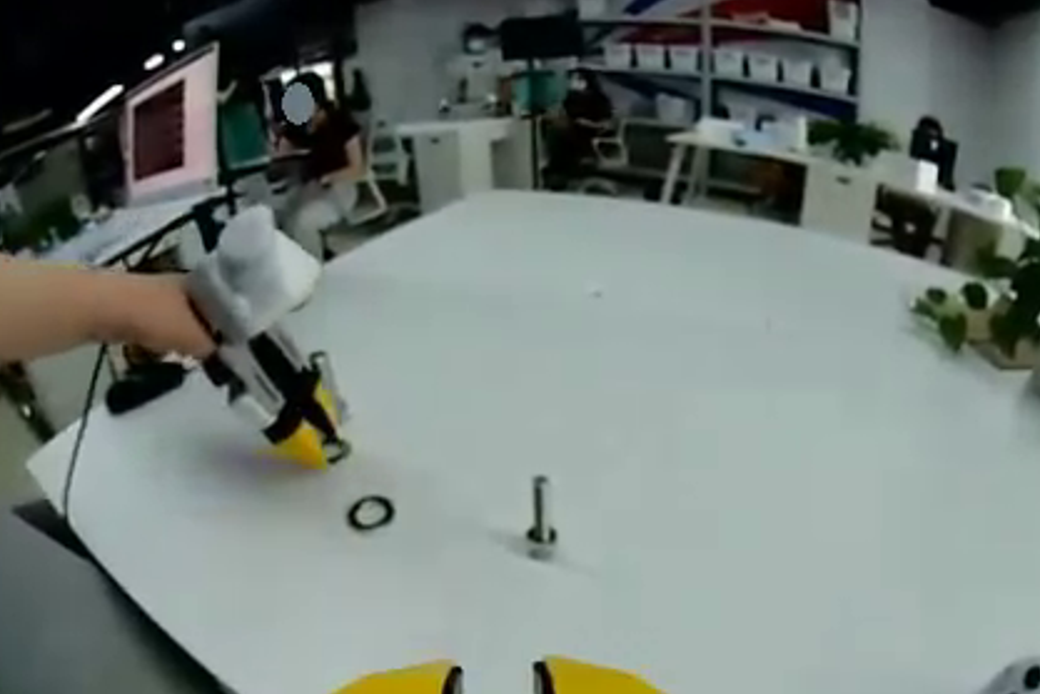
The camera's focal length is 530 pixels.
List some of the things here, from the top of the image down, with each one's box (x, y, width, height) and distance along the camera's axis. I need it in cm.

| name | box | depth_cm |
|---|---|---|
| computer monitor | [120, 45, 99, 162] | 68.8 |
| white storage bin | [668, 45, 33, 27] | 388.7 |
| white storage bin | [781, 57, 37, 30] | 331.8 |
| white desk | [392, 117, 142, 95] | 330.9 |
| green potted plant | [808, 120, 92, 47] | 220.2 |
| white desk | [37, 190, 182, 75] | 64.5 |
| metal bolt | [526, 477, 30, 82] | 32.5 |

